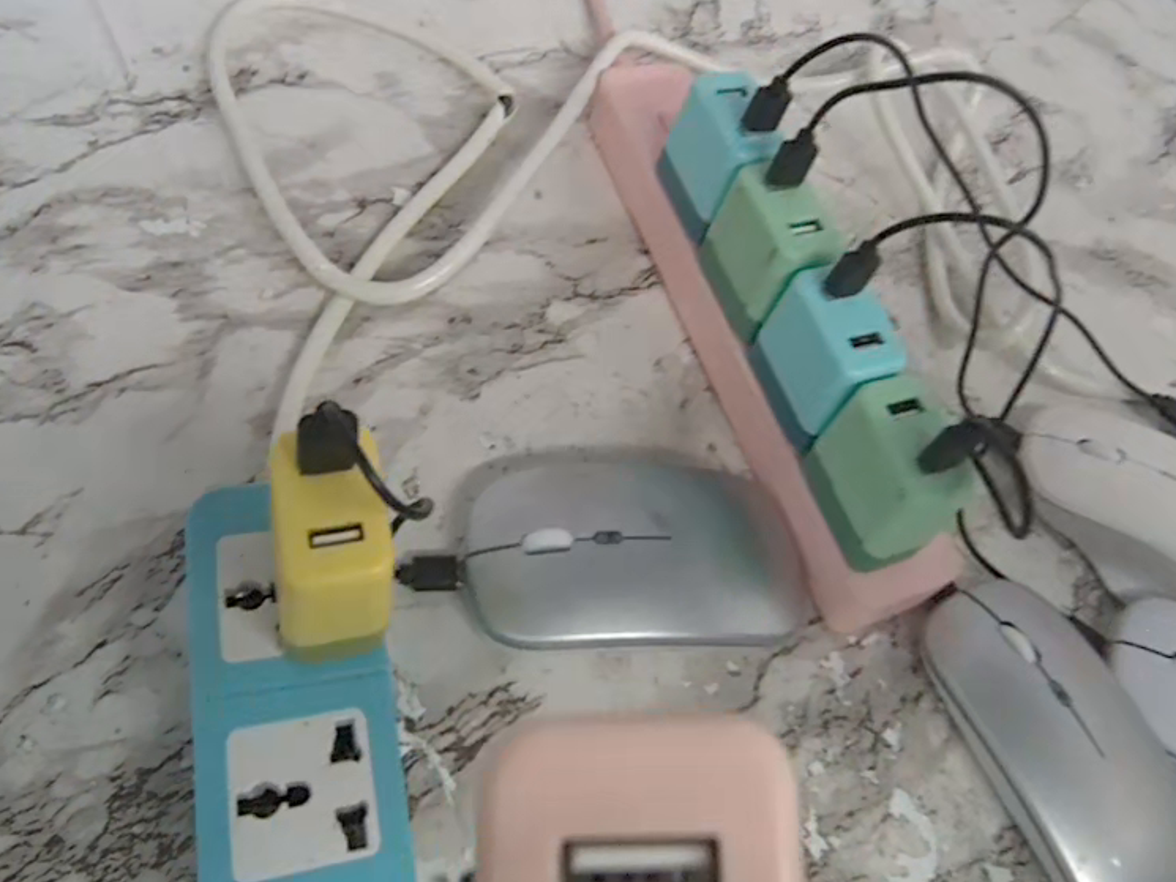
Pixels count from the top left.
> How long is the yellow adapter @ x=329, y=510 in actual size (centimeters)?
6.2 cm
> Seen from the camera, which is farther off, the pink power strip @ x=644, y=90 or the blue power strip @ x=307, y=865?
the pink power strip
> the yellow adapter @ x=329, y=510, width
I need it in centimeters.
2.8 cm
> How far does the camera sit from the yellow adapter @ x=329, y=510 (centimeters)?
25.2 cm
